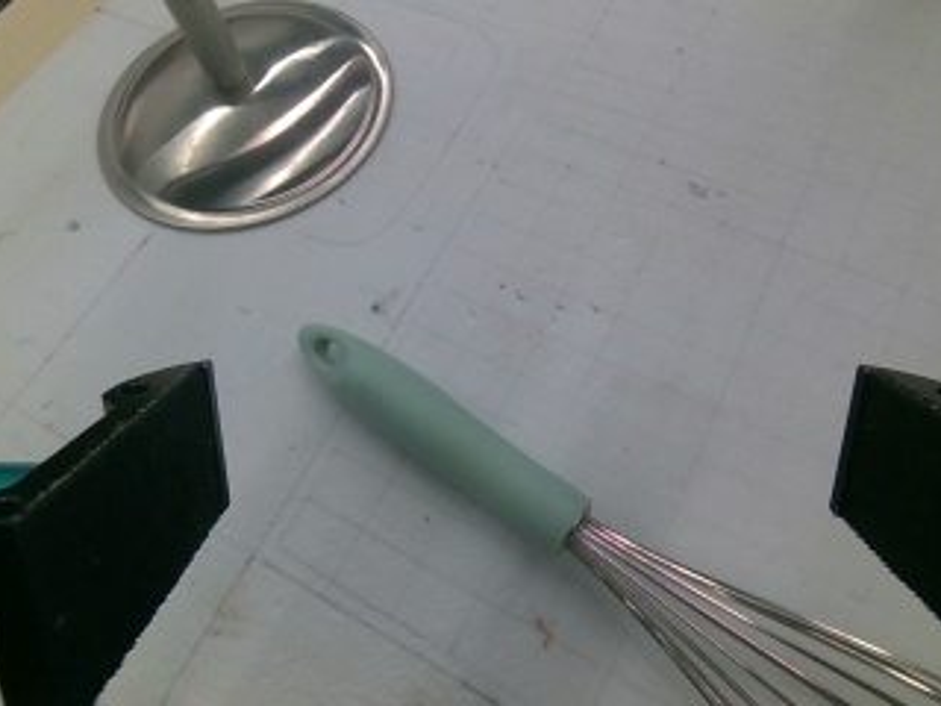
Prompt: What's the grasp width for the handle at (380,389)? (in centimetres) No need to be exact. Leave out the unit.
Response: 2

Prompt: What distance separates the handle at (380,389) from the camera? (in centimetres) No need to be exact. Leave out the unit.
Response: 23

